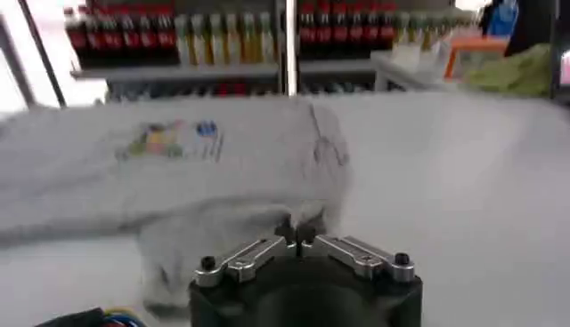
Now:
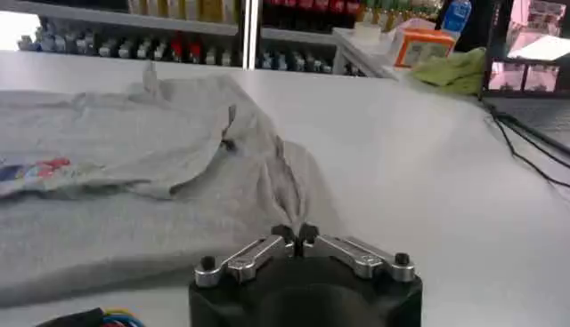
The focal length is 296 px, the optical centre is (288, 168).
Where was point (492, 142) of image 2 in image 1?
out of view
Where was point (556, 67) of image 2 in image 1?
out of view
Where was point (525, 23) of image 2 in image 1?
out of view
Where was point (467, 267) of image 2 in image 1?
out of view
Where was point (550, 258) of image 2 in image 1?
out of view
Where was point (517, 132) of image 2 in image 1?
out of view
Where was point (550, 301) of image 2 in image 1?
out of view
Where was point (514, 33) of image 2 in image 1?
out of view
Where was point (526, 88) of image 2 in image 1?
out of view
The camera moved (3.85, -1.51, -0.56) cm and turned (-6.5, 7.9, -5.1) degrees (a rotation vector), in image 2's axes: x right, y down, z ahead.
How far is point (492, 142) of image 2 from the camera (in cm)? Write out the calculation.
Match in image 1: out of view, so can't triangulate
Estimated depth ≈ 49.4 cm
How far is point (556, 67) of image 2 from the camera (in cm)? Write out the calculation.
Match in image 1: out of view, so can't triangulate
Estimated depth ≈ 67.4 cm
